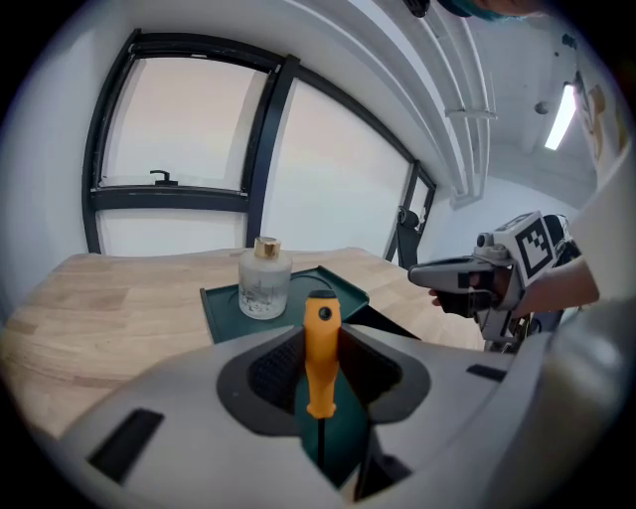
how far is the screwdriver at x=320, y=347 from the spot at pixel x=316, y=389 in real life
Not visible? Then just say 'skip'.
About 4.3 centimeters.
